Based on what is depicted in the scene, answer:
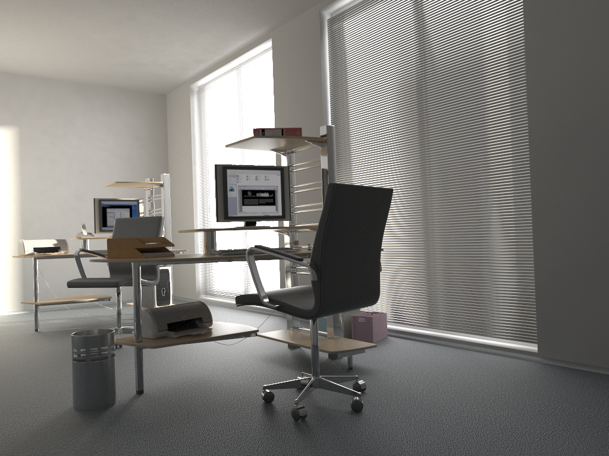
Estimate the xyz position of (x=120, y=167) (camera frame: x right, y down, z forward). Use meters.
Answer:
(-2.56, -0.84, 7.33)

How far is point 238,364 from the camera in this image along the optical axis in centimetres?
345

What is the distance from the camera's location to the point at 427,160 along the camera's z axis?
401 centimetres

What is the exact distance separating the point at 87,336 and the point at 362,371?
155cm

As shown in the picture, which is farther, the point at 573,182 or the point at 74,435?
the point at 573,182

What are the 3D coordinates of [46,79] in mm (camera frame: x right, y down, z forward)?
(-3325, -1922, 6803)

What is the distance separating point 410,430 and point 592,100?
2120mm

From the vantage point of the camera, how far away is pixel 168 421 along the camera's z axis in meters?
2.40

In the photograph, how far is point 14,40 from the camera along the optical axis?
5.52 meters

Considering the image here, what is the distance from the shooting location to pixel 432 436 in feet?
6.92

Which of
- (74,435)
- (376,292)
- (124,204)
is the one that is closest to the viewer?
(74,435)

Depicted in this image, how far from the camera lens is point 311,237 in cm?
506

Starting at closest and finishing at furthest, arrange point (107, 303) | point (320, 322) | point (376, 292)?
point (376, 292)
point (320, 322)
point (107, 303)

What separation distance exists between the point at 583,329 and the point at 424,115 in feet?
6.19

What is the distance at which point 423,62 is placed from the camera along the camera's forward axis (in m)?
4.03

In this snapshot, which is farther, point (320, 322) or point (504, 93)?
point (320, 322)

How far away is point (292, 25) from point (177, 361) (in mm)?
3444

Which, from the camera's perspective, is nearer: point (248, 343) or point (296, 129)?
point (296, 129)

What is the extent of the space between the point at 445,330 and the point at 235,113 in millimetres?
3762

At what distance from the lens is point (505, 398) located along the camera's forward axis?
2.56m

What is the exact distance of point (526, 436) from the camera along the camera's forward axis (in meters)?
2.08

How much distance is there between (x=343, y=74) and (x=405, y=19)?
31.2 inches

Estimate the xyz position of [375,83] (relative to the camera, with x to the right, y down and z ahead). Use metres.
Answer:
(0.60, -1.22, 4.44)
